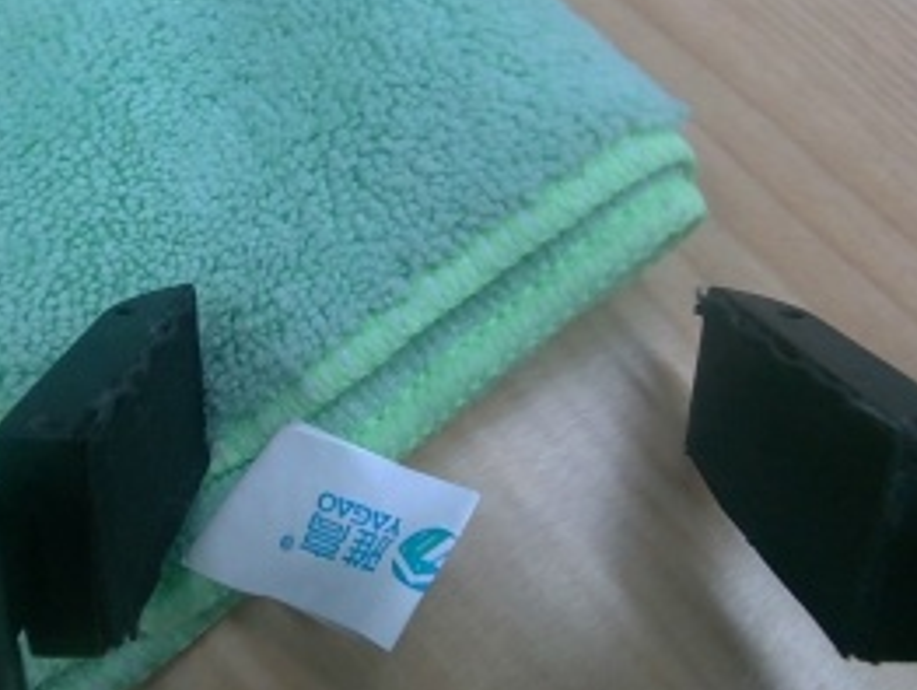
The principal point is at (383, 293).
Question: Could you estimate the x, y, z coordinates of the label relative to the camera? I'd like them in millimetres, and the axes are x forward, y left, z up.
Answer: (99, 7, -31)

